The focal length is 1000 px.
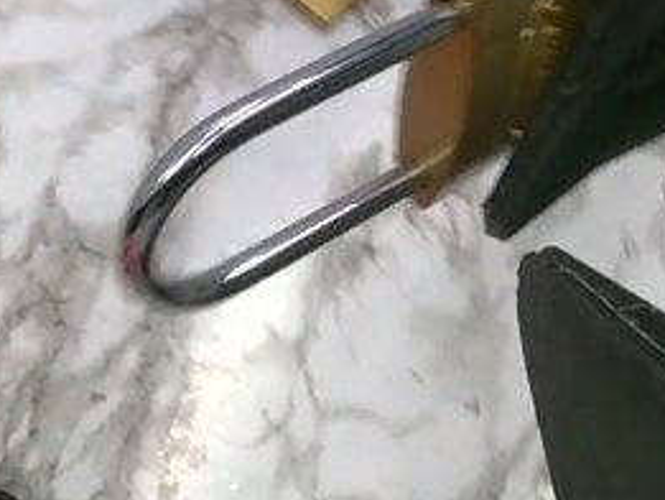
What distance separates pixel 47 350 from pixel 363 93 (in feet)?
0.753

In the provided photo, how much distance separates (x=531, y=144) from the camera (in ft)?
0.687

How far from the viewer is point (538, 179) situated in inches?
8.43

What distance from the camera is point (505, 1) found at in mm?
176

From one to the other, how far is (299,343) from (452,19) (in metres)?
0.350

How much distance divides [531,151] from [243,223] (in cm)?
33.4

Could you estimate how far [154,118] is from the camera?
55.2 cm

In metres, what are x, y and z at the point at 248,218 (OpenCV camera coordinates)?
(-0.045, -0.018, 0.534)

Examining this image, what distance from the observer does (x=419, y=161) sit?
0.205 meters

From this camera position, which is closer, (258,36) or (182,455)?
(182,455)

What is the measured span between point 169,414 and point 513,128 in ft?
1.053

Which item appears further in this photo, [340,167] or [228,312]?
[340,167]

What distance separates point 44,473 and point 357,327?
167 mm

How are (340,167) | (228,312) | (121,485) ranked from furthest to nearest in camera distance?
1. (340,167)
2. (228,312)
3. (121,485)

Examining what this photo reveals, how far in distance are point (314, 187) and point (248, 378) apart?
0.373ft

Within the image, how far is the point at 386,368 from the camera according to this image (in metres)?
0.510

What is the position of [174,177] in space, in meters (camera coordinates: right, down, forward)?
(-0.025, -0.011, 0.153)

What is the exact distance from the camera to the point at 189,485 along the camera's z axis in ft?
1.549

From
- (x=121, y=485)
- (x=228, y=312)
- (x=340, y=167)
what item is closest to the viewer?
(x=121, y=485)

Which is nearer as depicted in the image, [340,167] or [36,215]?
[36,215]

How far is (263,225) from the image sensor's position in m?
0.533

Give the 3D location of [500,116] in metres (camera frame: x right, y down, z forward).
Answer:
(0.033, -0.027, 0.198)

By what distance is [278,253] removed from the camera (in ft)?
0.610
